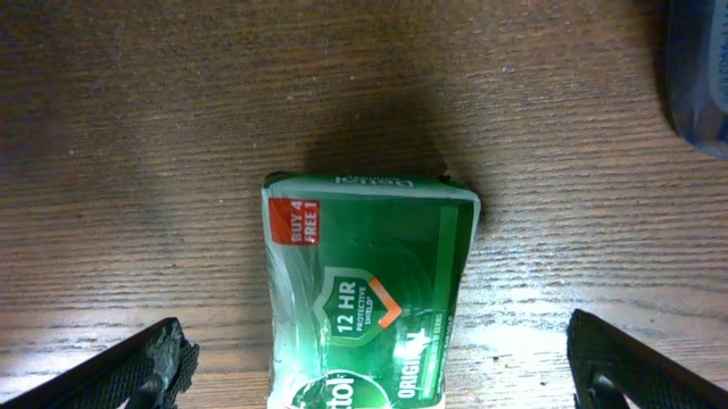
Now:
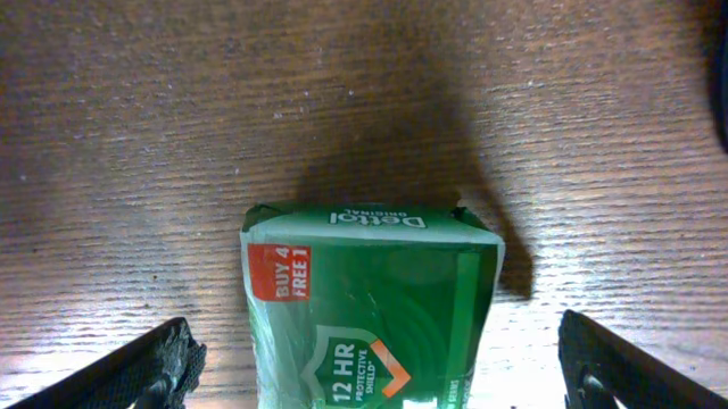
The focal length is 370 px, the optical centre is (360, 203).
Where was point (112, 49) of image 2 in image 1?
[150, 41]
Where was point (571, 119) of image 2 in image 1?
[539, 100]
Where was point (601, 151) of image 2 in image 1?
[566, 128]
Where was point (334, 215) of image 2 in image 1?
[339, 178]
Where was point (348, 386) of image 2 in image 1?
[350, 318]
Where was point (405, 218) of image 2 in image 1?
[398, 181]
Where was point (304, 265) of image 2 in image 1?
[314, 215]
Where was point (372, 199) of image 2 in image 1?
[371, 169]
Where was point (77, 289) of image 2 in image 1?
[115, 250]
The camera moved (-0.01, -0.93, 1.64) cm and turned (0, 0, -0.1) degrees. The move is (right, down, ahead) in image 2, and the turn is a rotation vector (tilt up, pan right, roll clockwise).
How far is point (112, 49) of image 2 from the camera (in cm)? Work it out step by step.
Match in image 1: (150, 41)
Lens distortion: small
Corrected for the turn = (150, 41) rotated by (0, 0, 0.1) degrees = (150, 41)
Shift in x = 150 − 112 = 38 px
Pixels from centre = 150 − 360 = -210 px
Depth = (focal length × move right − pixels from centre × move ahead) ÷ shift = (370 × (-0.01) − (-210) × 1.64) ÷ 38 = (-3.7 − (-344.4)) ÷ 38 = 340.7 ÷ 38 = 9.0 cm
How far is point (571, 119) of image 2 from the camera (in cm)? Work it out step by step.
Match in image 1: (539, 100)
Lens distortion: small
Corrected for the turn = (539, 100) rotated by (0, 0, 0.1) degrees = (539, 100)
Shift in x = 539 − 571 = -32 px
Pixels from centre = 539 − 360 = 179 px
Depth = (focal length × move right − pixels from centre × move ahead) ÷ shift = (370 × (-0.01) − 179 × 1.64) ÷ (-32) = (-3.7 − 293.56) ÷ (-32) = -297.26 ÷ (-32) = 9.3 cm
